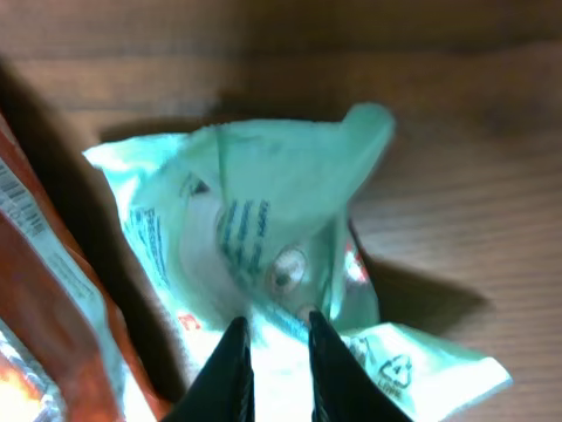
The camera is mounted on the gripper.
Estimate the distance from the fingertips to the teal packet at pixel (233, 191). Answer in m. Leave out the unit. 0.040
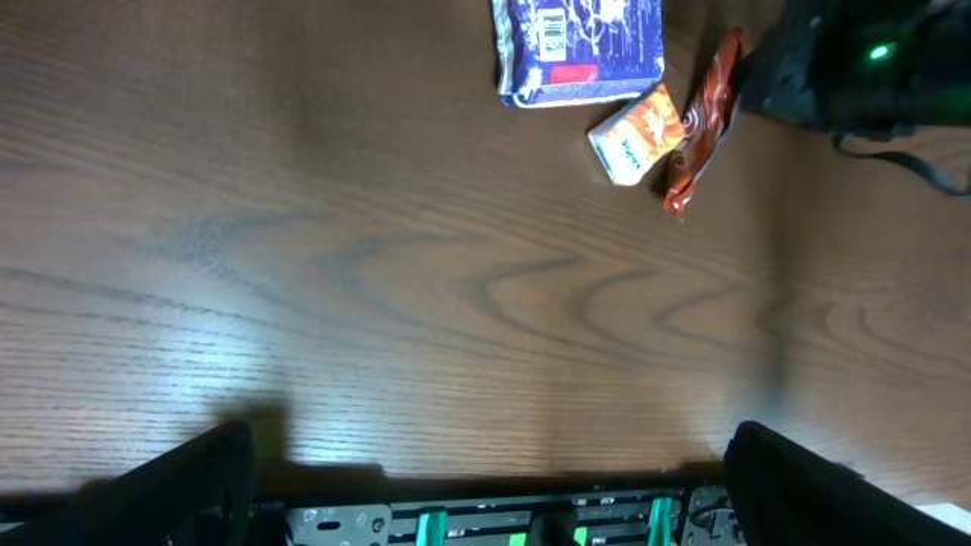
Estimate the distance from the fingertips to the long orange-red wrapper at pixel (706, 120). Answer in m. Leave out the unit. 0.419
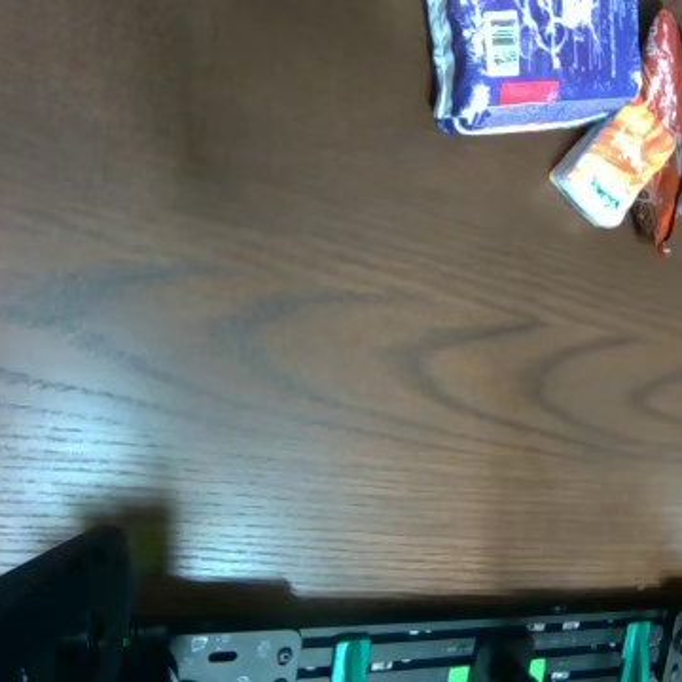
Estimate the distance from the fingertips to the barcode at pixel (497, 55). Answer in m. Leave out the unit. 0.312
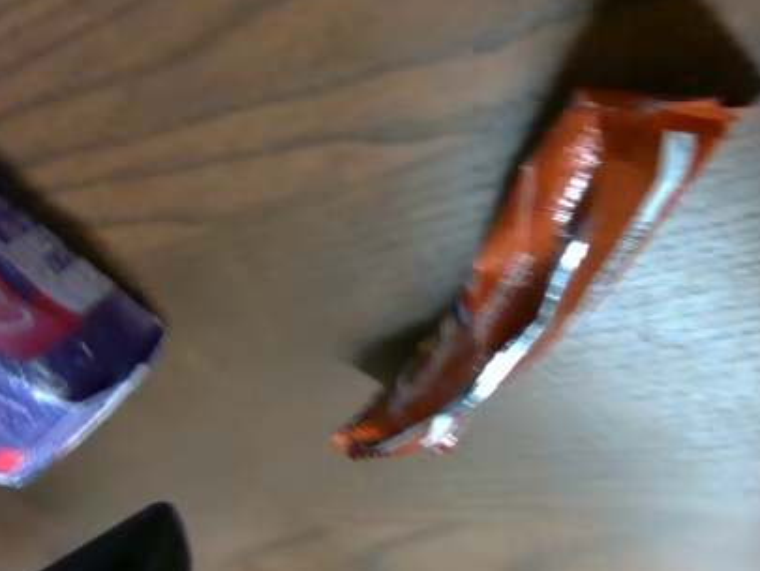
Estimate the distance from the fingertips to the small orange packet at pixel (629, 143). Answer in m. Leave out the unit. 0.092
